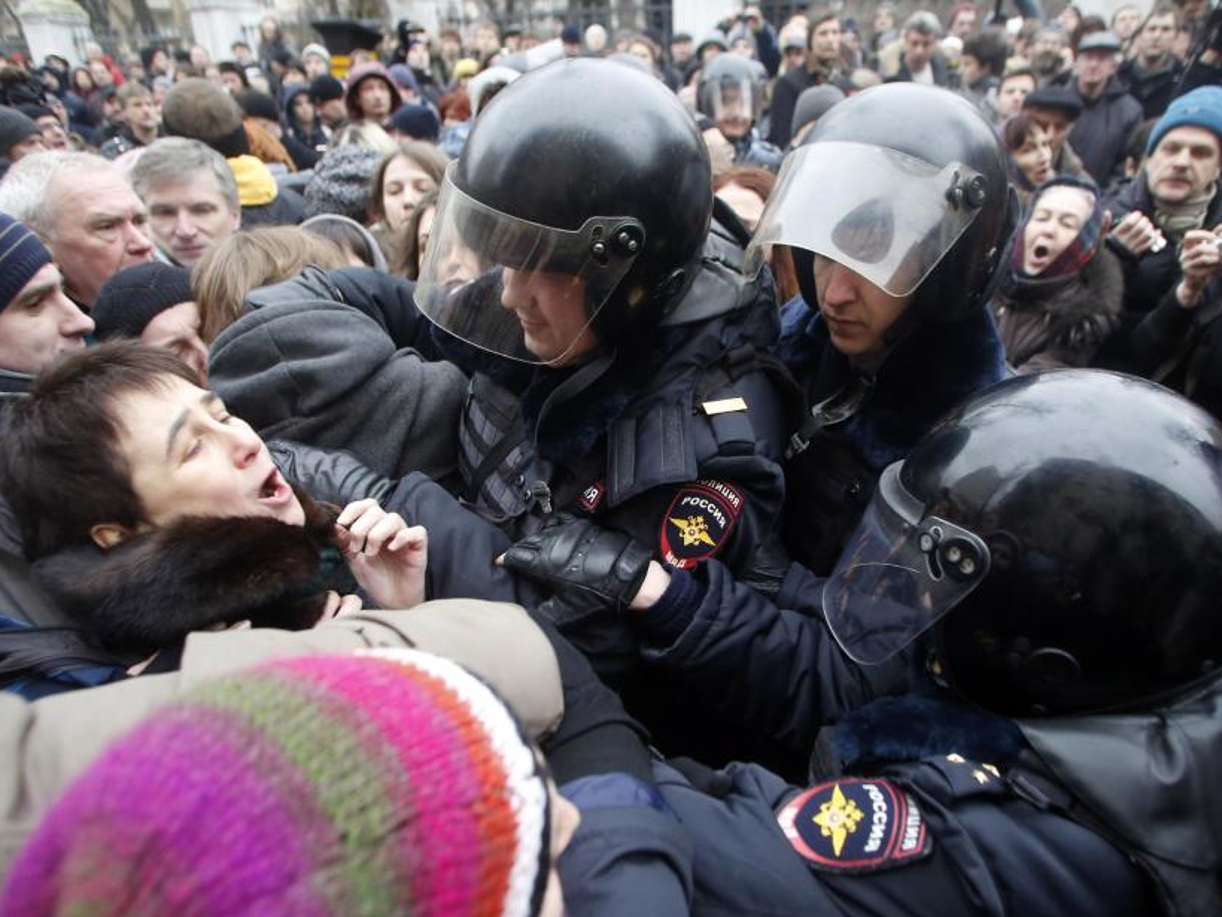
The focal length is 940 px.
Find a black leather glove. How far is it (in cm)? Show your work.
Pixel: (581, 559)
Endpoints: (513, 546), (646, 573)
Size in the image = √((646 − 513)² + (573 − 546)²) = 136 px
True size ≈ 13.9 cm
Depth = focal length × true size ÷ size in the image = 940 × 13.9 ÷ 136 = 96.1 cm
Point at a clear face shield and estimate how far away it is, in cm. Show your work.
Pixel: (869, 210)
Endpoints: (768, 205), (976, 213)
Size in the image = √((976 − 768)² + (213 − 205)²) = 208 px
True size ≈ 23.9 cm
Depth = focal length × true size ÷ size in the image = 940 × 23.9 ÷ 208 = 108.0 cm
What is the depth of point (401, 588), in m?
0.97
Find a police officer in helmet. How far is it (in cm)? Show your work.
Pixel: (605, 339)
Endpoints: (546, 70), (689, 720)
Size in the image = √((689 − 546)² + (720 − 70)²) = 666 px
True size ≈ 75.1 cm
Depth = focal length × true size ÷ size in the image = 940 × 75.1 ÷ 666 = 106.0 cm
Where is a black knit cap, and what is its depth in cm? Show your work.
Pixel: (137, 298)
Endpoints: (96, 322), (188, 272)
Size in the image = √((188 − 96)² + (322 − 272)²) = 105 px
True size ≈ 15.5 cm
Depth = focal length × true size ÷ size in the image = 940 × 15.5 ÷ 105 = 138.8 cm
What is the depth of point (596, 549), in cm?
97.0
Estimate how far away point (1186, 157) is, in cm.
198.1
